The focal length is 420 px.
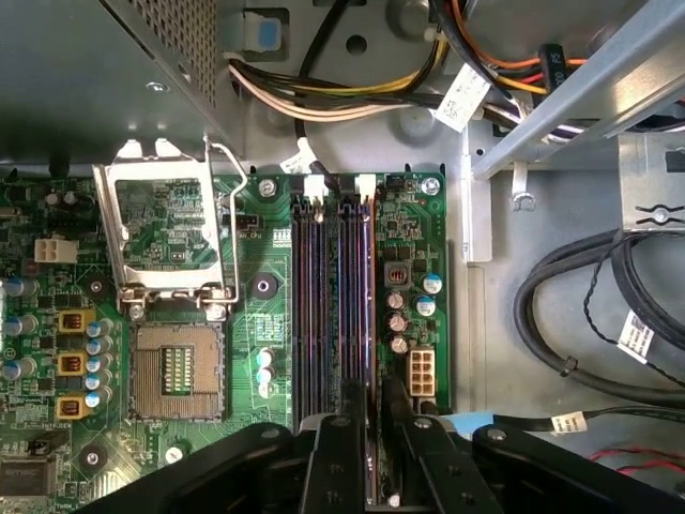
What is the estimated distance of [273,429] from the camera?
0.346 ft

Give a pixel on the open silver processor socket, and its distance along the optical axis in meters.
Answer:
(177, 369), 0.184 meters

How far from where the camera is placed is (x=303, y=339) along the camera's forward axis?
17.9 cm

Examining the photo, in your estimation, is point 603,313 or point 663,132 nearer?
point 663,132

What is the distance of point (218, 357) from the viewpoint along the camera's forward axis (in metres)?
0.18

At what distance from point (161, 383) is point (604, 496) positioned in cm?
16.5

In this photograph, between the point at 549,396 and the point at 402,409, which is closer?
the point at 402,409

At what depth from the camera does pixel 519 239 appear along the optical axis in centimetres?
20.0

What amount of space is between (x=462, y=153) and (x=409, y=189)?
1.30 inches

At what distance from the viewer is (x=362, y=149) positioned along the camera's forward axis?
0.654 feet

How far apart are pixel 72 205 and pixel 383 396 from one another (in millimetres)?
159

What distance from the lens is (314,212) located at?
7.01 inches

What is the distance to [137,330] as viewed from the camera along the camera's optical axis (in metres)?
0.18

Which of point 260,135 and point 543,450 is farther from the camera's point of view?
point 260,135

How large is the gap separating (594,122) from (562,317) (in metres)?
0.10

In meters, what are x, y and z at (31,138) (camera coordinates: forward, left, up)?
(0.164, 0.122, 0.048)

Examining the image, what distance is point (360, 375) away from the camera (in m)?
0.17

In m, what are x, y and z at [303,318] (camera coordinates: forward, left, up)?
(0.179, 0.017, -0.024)
